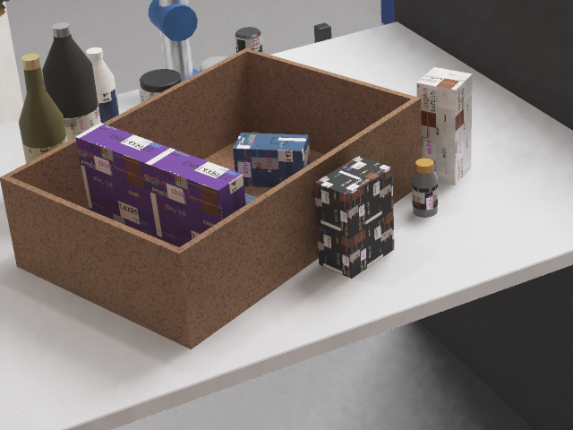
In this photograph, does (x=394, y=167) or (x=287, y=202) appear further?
(x=394, y=167)

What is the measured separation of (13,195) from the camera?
2123mm

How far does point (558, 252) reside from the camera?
7.062 feet

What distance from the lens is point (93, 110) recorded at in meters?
2.35

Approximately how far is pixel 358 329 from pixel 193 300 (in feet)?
0.84

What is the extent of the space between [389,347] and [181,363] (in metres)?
1.37

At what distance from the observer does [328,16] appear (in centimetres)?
510.0

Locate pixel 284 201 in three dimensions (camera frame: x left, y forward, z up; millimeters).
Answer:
(3, 2059, 21)

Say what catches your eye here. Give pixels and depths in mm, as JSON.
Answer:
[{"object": "bottle", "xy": [424, 189], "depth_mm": 2242}]

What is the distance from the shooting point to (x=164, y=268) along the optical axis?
1.94 meters

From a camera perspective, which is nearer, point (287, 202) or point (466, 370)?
point (287, 202)

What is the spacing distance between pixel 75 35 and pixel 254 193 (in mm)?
2897

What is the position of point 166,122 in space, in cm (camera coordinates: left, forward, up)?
(21.6, 238.0, 16.6)

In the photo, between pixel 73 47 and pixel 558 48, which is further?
pixel 558 48

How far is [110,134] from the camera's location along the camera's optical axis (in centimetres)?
216.0

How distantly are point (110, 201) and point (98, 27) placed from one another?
3.07m

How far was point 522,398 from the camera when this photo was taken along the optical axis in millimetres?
2977

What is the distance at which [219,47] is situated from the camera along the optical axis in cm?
491.1
